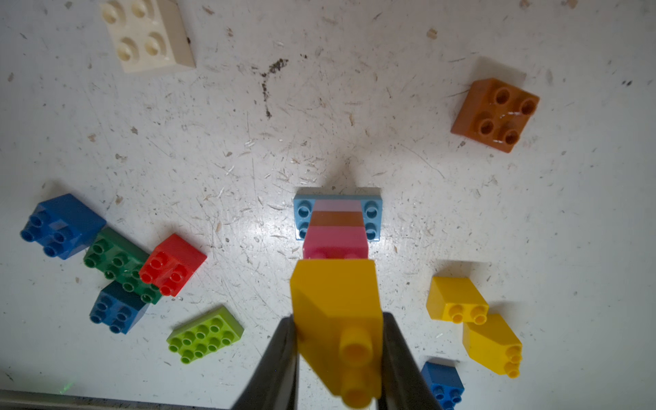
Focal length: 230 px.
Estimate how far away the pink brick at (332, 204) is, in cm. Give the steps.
Real size ≈ 3.3 cm
Endpoints: (314, 204), (361, 206)
Size in the image = √((361 - 314)² + (206 - 204)²) = 47 px
Distance = focal length × real size / size in the image = 230 × 3.3 / 47 = 16.1 cm
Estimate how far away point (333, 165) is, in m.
0.168
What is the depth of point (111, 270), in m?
0.181
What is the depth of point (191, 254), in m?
0.182
